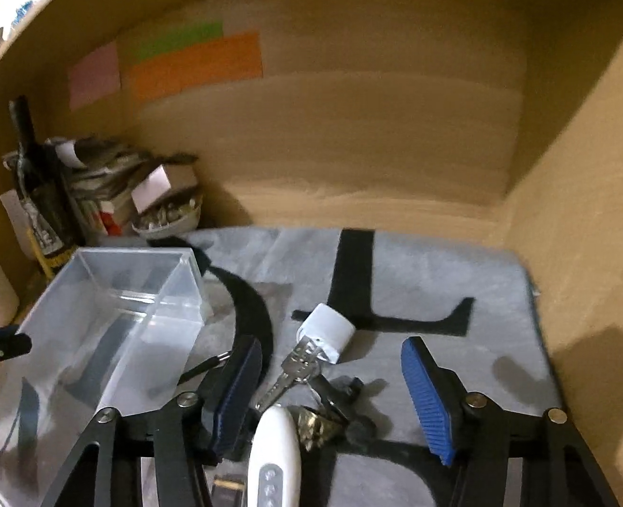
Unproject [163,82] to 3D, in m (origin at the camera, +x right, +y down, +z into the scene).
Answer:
(-0.211, -0.242, 0.323)

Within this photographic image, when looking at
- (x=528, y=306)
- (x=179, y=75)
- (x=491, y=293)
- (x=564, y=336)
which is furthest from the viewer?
(x=179, y=75)

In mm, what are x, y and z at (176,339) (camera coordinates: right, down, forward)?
(-128, 78, 246)

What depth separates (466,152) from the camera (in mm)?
309

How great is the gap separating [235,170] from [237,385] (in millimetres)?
354

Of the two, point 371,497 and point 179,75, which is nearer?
point 371,497

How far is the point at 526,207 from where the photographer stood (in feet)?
0.877

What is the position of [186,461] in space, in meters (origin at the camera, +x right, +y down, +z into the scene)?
(-0.029, 0.046, 0.049)

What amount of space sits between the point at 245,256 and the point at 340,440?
0.756 ft

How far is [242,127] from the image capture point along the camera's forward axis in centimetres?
35.2

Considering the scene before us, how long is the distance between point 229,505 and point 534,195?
389mm

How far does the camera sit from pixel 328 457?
0.527 ft

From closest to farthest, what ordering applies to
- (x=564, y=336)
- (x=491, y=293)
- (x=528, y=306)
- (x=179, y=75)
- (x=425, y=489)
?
(x=425, y=489), (x=564, y=336), (x=528, y=306), (x=491, y=293), (x=179, y=75)

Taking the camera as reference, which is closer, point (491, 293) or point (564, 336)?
point (564, 336)

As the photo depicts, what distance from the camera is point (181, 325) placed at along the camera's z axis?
0.843ft

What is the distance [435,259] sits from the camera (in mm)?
300

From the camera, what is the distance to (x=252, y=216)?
42.6 cm

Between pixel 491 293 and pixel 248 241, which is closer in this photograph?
pixel 491 293

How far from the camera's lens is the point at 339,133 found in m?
0.335

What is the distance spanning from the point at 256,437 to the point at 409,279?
8.34 inches

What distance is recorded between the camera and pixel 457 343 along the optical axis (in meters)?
0.224

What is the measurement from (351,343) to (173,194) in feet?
0.985

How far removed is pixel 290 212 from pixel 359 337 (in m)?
0.224
